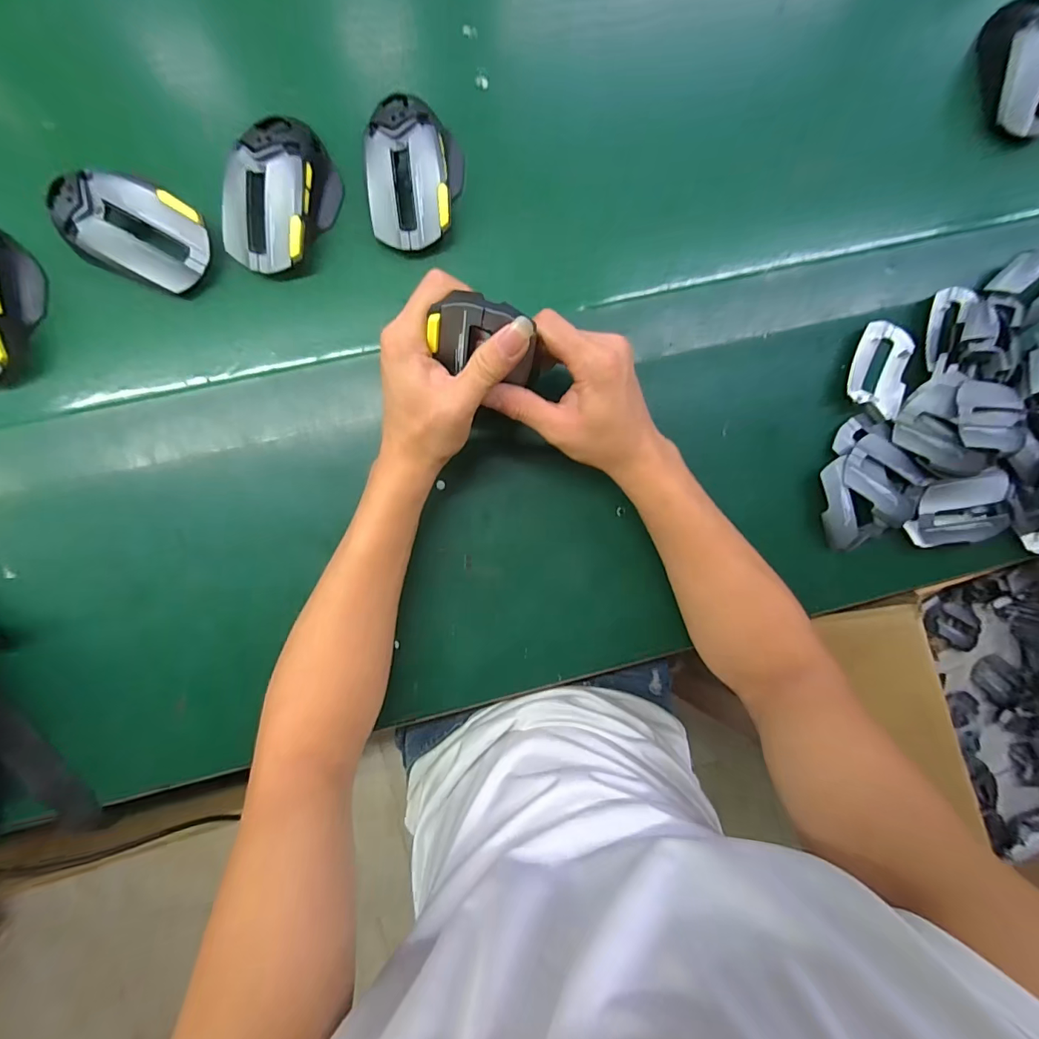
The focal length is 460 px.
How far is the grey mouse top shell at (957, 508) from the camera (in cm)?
40.6
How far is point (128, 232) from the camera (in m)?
0.323
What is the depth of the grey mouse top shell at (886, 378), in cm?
39.4
